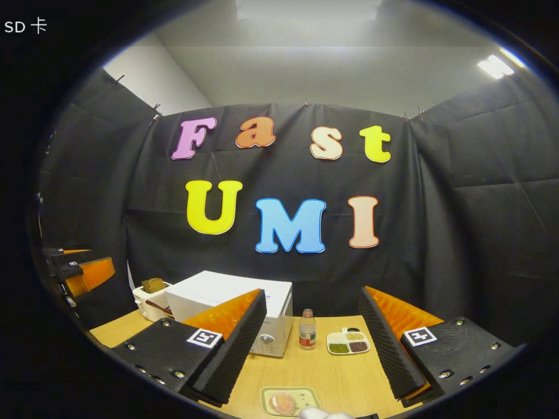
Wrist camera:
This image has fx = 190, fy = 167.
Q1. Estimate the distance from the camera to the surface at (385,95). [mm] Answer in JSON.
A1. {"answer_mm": 1534}

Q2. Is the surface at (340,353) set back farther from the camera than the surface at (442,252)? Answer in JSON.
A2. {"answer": false}

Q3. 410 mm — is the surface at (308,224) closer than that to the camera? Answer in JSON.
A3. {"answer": false}

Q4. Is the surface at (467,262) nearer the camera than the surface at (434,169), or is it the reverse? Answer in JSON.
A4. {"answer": "surface at (467,262)"}

